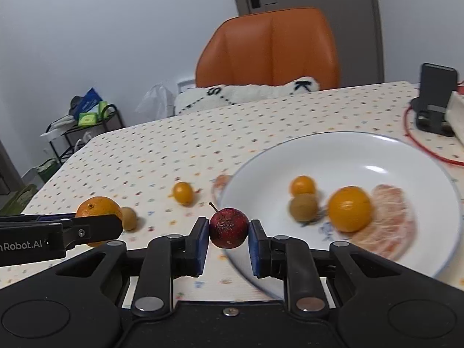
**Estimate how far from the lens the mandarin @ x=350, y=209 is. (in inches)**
Depth: 8 in.

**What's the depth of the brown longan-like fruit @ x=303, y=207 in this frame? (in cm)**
Estimated at 23 cm.

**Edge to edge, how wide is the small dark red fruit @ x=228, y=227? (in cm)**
Something like 2 cm.

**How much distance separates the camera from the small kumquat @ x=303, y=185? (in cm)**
It's 25 cm away.

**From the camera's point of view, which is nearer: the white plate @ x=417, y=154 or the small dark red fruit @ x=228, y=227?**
The small dark red fruit, by the look of it.

